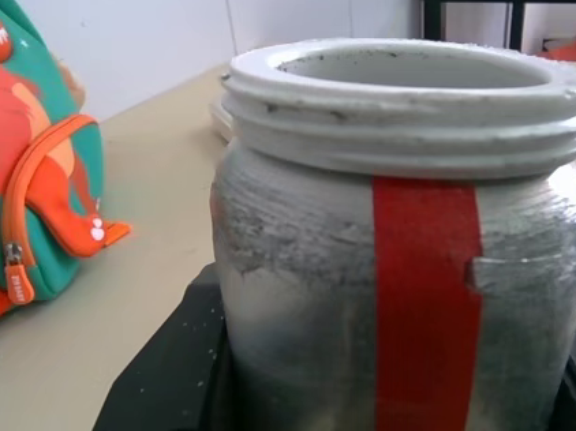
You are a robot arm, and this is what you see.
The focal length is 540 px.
Distance of the spot at pixel column 225, row 228 relative to the jar near column 404, row 303?
~2.2 cm.
Distance of the spot at pixel column 225, row 217 relative to the spot at pixel column 209, row 311?
~1.7 cm.
Distance of the spot at pixel column 36, row 49 relative to the spot at pixel column 313, row 205?
~44.0 cm.
